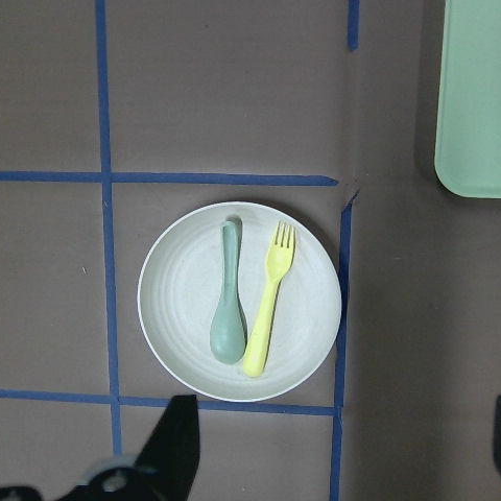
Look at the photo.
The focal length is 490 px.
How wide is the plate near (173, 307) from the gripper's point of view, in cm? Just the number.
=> 20.3
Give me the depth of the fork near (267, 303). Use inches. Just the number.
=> 19.1
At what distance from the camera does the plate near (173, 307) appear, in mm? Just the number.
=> 503
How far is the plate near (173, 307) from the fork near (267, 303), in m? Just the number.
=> 0.100
